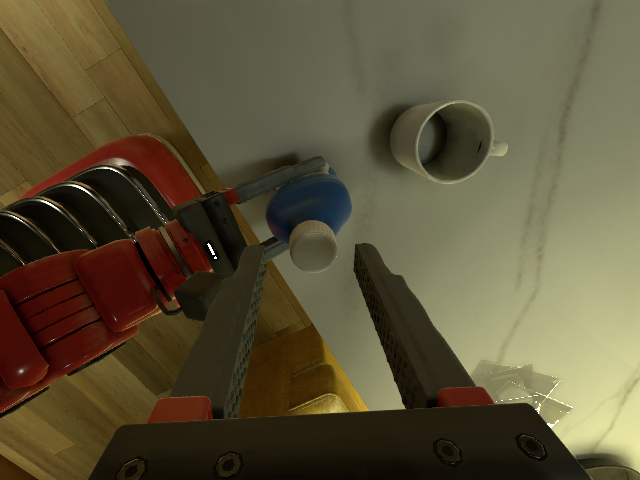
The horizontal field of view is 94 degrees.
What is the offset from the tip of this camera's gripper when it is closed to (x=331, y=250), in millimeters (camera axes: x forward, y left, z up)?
(16, -12, 3)

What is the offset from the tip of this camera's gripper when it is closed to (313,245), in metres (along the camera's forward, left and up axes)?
(0.014, -0.001, 0.007)

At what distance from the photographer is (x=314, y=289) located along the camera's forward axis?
455mm

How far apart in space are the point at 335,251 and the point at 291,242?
28mm

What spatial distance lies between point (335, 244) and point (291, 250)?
0.027 metres

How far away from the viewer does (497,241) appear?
44.6 cm

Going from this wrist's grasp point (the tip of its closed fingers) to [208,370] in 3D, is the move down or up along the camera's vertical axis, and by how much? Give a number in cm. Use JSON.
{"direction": "down", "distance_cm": 2.5}

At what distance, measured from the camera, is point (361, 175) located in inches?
15.55

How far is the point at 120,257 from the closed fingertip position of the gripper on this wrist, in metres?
0.144

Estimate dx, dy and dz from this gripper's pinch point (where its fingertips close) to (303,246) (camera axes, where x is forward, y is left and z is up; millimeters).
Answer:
(14, 5, 6)

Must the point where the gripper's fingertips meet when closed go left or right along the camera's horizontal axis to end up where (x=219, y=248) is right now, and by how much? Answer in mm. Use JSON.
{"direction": "left", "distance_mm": 80}

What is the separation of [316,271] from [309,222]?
31 millimetres

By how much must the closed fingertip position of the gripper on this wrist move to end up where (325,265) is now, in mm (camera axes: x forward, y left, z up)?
(19, -9, -6)

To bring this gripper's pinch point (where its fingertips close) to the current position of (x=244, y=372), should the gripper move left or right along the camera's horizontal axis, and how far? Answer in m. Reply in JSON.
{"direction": "left", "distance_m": 0.019}

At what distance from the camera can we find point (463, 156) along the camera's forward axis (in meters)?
0.335

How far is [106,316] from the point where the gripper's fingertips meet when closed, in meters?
0.154

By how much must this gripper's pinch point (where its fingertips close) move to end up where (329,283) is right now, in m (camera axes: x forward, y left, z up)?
(0.285, -0.020, -0.056)

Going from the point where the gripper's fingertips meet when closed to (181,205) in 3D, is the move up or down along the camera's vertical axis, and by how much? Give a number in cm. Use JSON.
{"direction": "up", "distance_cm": 3.8}

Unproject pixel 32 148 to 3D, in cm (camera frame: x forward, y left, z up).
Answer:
(103.6, 99.4, 31.6)

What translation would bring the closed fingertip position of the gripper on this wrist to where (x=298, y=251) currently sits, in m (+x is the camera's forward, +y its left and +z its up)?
(0.015, 0.008, 0.003)
